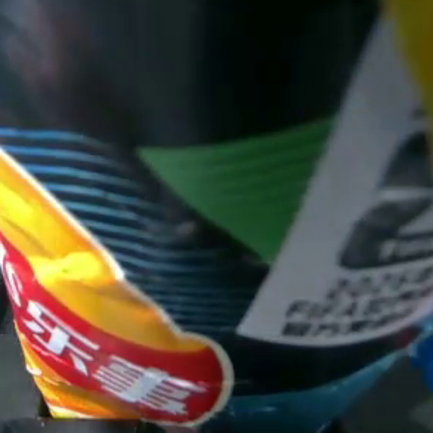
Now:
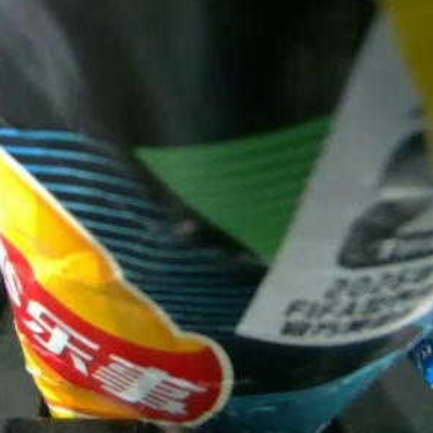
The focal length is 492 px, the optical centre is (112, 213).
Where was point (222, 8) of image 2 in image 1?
on the gripper
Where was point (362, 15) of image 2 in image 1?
on the gripper
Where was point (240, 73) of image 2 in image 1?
on the gripper
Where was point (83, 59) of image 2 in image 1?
on the gripper
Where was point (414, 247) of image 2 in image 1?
on the gripper
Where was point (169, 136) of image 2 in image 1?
on the gripper
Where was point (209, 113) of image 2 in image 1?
on the gripper
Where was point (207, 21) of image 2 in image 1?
on the gripper
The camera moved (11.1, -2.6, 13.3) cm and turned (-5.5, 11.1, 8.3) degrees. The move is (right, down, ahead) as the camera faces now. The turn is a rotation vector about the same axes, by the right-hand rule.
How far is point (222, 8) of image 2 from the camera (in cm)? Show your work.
Match in image 1: it moves with the camera, so can't triangulate
Depth by eye ≈ 3.0 cm
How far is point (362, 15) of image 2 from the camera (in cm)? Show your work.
Match in image 1: it moves with the camera, so can't triangulate
Depth by eye ≈ 3.0 cm
